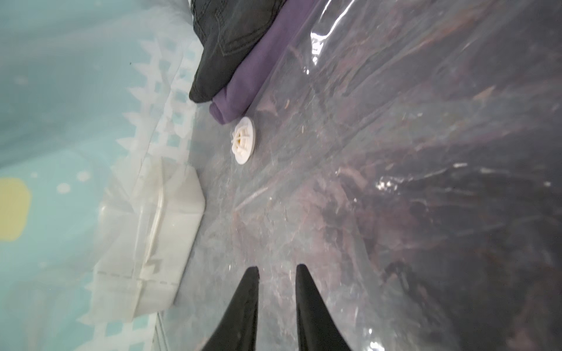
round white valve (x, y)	[243, 140]
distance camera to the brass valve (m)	Not visible
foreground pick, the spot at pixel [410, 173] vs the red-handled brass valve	Can't see any red-handled brass valve
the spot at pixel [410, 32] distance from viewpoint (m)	0.11
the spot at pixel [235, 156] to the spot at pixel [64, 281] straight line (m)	0.46
